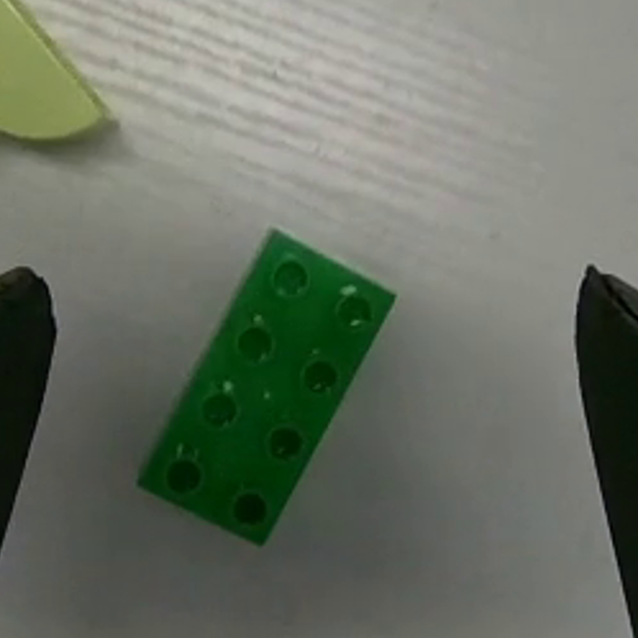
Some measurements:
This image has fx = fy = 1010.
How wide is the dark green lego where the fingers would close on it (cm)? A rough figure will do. Approx. 3 centimeters.
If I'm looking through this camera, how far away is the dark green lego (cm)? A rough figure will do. Approx. 22 centimeters.
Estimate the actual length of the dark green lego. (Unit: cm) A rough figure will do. Approx. 6 centimeters.
